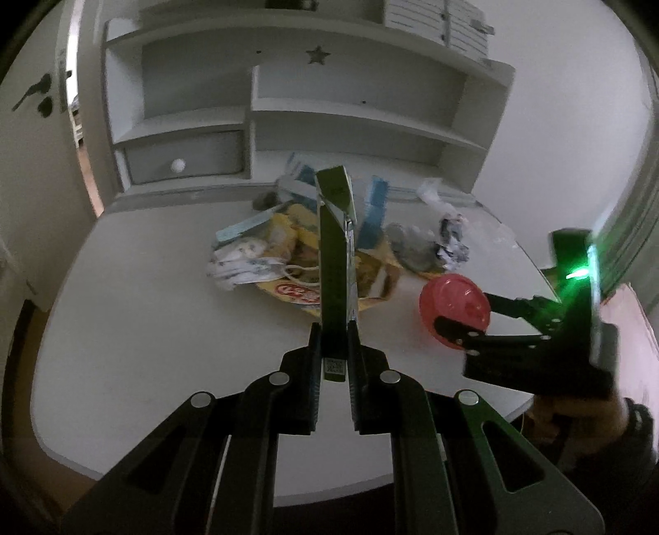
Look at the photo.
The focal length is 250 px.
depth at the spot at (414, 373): 0.212 metres.
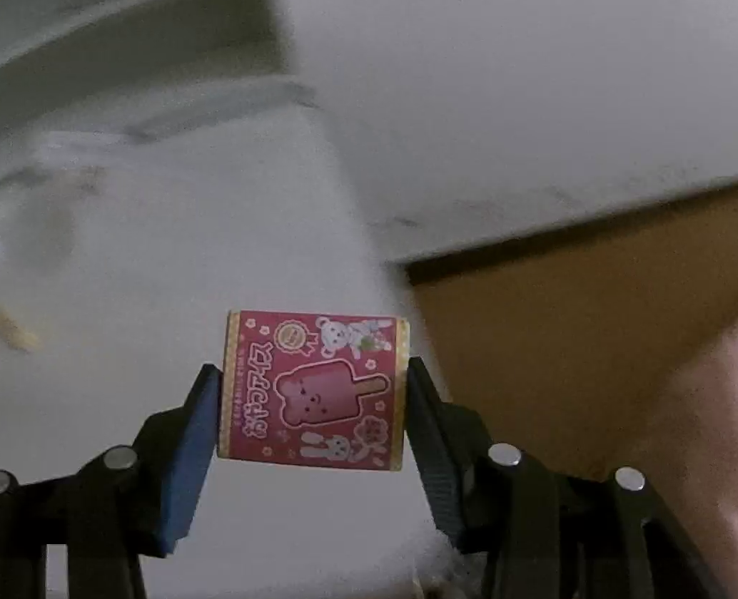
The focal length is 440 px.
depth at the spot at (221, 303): 0.225 metres.
